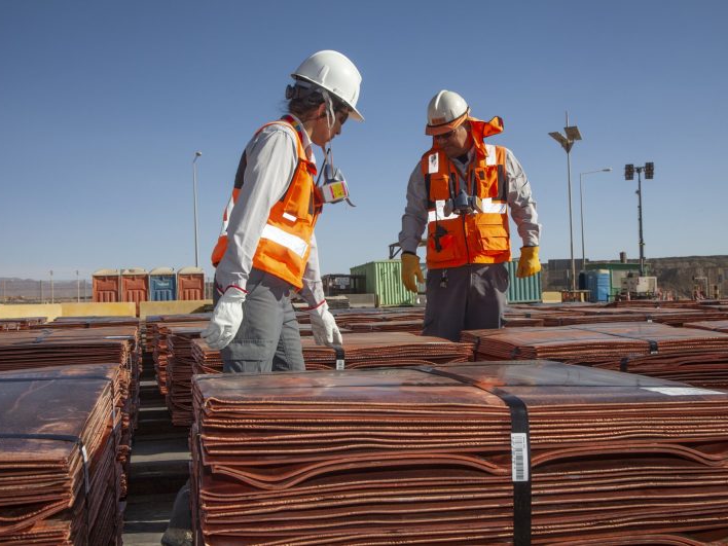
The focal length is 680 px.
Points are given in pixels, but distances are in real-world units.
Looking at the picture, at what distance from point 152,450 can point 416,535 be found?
3.32 m

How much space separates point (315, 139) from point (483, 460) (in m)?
2.03

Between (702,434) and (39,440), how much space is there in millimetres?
1948

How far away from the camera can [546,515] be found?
6.40 feet

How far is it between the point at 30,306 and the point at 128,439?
19242 millimetres

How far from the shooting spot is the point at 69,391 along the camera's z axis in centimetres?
268

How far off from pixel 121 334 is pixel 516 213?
10.8 ft

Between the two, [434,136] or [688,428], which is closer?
[688,428]

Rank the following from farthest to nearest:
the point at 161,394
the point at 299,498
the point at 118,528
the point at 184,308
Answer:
1. the point at 184,308
2. the point at 161,394
3. the point at 118,528
4. the point at 299,498

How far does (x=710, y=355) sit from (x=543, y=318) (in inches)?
121

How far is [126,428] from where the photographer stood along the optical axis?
3.94m

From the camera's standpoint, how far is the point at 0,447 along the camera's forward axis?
185 centimetres

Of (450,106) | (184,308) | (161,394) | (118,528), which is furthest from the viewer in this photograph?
(184,308)

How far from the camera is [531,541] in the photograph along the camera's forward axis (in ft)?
6.33

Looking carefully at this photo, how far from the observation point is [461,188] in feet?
17.0

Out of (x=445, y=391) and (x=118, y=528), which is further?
(x=118, y=528)

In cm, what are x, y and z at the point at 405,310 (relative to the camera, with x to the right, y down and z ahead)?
(65, 57, 1061)

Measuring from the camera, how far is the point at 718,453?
6.87 ft

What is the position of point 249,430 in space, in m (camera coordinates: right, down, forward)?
(-0.30, 0.41, 1.80)

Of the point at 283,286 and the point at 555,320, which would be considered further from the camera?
the point at 555,320

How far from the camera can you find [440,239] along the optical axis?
203 inches

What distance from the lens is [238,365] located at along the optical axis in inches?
117

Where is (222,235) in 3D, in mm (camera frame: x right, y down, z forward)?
(-670, -176, 3232)
